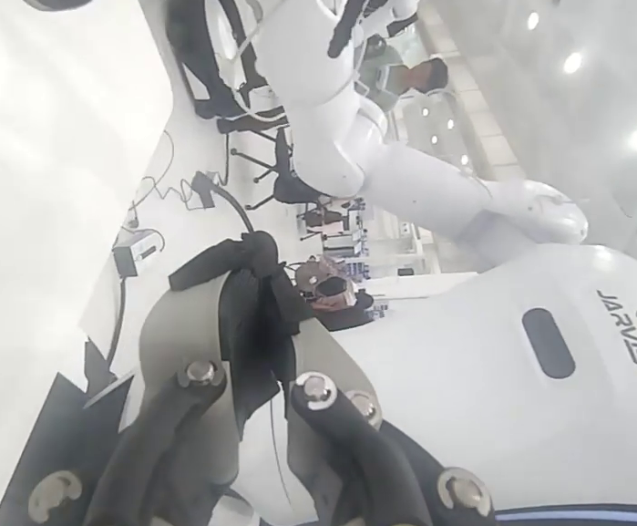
camera to the point at column 561, row 5 longer than camera to the point at column 635, row 443?
yes
What's the depth to the point at column 6, row 211? Measure in meters. A rough figure will do. Tell me briefly.
0.35 metres.
Work out how far the point at column 636, row 153 is from the camera's viewpoint. Measure in meters. A rough figure will do. Tell me briefly.
Depth: 4.85 metres.
need distance the point at column 635, row 443 to the point at column 603, row 388
Measure in meters. A rough figure will do. Tell me briefly.
Roughly 0.04 metres in a straight line.
Which lies at the greater depth: the point at column 175, row 482 or the point at column 236, row 108? Tell me briefly.
The point at column 236, row 108 is deeper.
i need the depth for the point at column 603, row 388
Measure in meters. A rough figure will do. Tell me briefly.
Around 0.34 metres.
How far is the point at column 561, row 5 located from the point at column 6, row 211? Measure in meters. A rough figure will do. Tell me briefly.
Approximately 6.62 metres.
How far is the point at column 636, row 153 from the point at column 236, row 108? Measure in meters. A rough figure will do. Tell me briefly.
Roughly 4.43 metres in a straight line.
